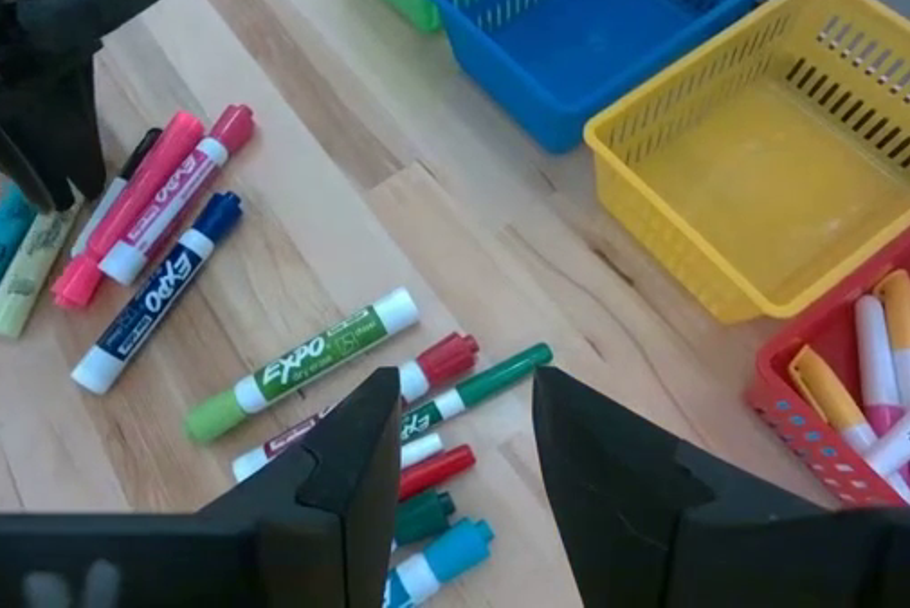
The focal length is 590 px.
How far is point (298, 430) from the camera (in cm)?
26.0
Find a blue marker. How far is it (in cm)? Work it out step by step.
Location: (130, 329)
Opposite edges: (85, 386), (233, 195)
Apparent span = sqrt((233 - 85)^2 + (386 - 195)^2) = 242 px
Physical span ≈ 11.9 cm
Depth = focal length * physical span / apparent span = 590 * 11.9 / 242 = 29.0 cm
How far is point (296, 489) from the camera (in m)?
0.063
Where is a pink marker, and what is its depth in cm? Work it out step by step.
Location: (127, 258)
Opposite edges: (112, 276), (248, 108)
Apparent span = sqrt((248 - 112)^2 + (276 - 108)^2) = 216 px
Physical span ≈ 11.8 cm
Depth = focal length * physical span / apparent span = 590 * 11.8 / 216 = 32.2 cm
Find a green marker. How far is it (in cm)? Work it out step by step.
Location: (382, 318)
Opposite edges: (186, 432), (413, 301)
Apparent span = sqrt((413 - 186)^2 + (432 - 301)^2) = 262 px
Physical span ≈ 11.9 cm
Depth = focal length * physical span / apparent span = 590 * 11.9 / 262 = 26.8 cm
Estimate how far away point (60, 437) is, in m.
0.286
